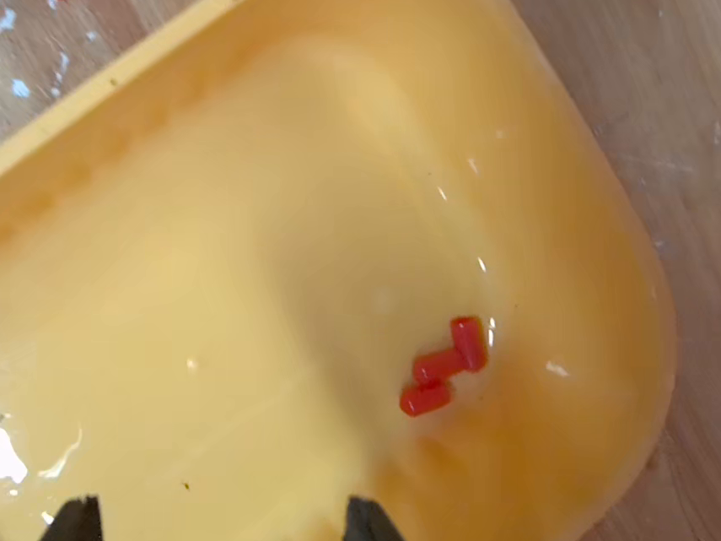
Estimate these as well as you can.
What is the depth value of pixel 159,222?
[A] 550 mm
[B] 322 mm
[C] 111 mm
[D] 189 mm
D
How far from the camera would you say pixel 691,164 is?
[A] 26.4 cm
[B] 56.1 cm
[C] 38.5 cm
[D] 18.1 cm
A
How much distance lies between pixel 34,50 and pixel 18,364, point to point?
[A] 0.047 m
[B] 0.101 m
B
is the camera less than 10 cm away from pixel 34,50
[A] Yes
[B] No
B
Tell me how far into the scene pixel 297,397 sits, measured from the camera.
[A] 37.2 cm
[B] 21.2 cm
B
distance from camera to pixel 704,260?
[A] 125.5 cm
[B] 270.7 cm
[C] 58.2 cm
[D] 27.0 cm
D
